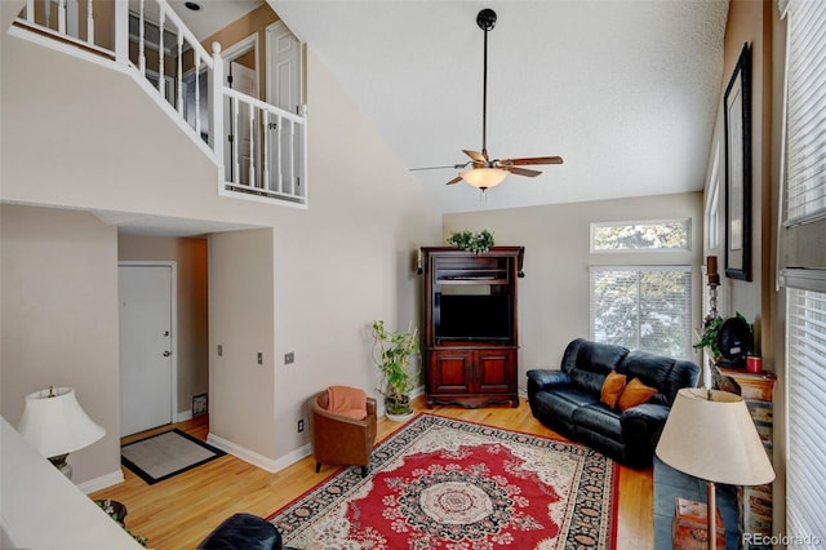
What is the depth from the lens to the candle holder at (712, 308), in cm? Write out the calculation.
Opposite edges: (713, 285), (710, 325)
Physical span parallel to the image plane: about 31.9 cm
Apparent span = sqrt((713 - 710)^2 + (325 - 285)^2) = 40 px
Focal length: about 400 px
Distance = focal length * physical span / apparent span = 400 * 31.9 / 40 = 319.0 cm
